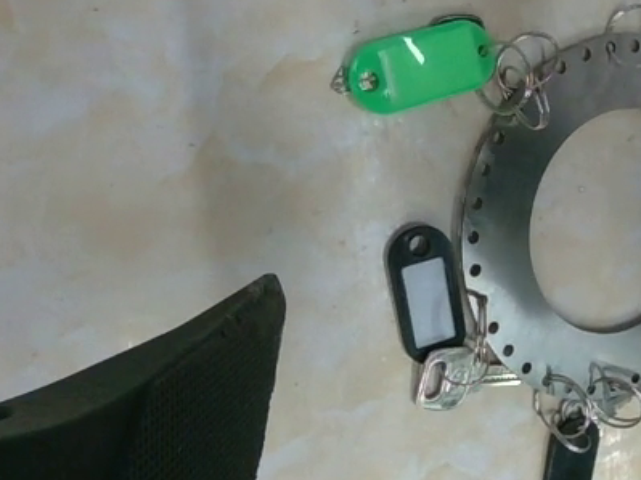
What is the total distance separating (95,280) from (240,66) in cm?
6.9

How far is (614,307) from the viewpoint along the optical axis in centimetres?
25.6

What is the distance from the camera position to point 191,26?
0.628 ft

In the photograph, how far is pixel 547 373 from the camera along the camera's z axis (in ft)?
0.814

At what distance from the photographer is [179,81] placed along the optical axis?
0.636ft

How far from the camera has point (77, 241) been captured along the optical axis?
0.196m

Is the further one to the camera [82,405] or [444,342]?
[444,342]

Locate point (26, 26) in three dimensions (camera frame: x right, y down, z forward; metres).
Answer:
(-0.069, -0.052, 0.181)

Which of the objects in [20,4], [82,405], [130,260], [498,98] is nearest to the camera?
[82,405]

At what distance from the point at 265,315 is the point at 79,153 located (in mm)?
89

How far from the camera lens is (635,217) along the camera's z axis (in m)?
0.250

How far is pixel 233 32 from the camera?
19.5 centimetres

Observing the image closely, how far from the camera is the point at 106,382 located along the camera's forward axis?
86 mm

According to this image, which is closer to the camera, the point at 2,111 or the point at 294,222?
the point at 2,111

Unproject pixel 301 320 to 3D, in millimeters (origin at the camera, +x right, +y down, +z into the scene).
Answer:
(-5, 24, 219)

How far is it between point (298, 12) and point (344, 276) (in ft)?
0.263

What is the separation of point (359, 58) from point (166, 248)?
2.97 inches

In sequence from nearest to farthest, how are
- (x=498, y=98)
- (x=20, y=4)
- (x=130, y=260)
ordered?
(x=20, y=4), (x=130, y=260), (x=498, y=98)

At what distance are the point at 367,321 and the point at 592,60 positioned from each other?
118 mm

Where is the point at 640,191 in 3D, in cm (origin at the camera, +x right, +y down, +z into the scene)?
(12.2, -1.8, 24.8)

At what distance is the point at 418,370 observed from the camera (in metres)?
0.236

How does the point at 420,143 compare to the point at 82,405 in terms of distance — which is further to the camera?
the point at 420,143
